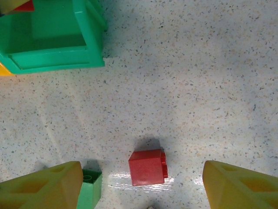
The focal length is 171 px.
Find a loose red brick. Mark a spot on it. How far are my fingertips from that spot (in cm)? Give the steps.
Where the fingertips would meet: pixel (142, 169), depth ≈ 9.3 cm
Loose red brick: pixel (147, 166), depth ≈ 19.7 cm
Forward = object depth - fingertip depth = 19.7 - 9.3 = 10.4 cm
Right of the fingertips ≈ 0.8 cm
Down from the fingertips ≈ 3.5 cm
Total distance = √(forward² + right² + down²) = √(10.4² + 0.8² + 3.5²) = 11.0 cm
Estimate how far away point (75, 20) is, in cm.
22.8
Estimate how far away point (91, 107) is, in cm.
23.5
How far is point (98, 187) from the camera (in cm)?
22.9
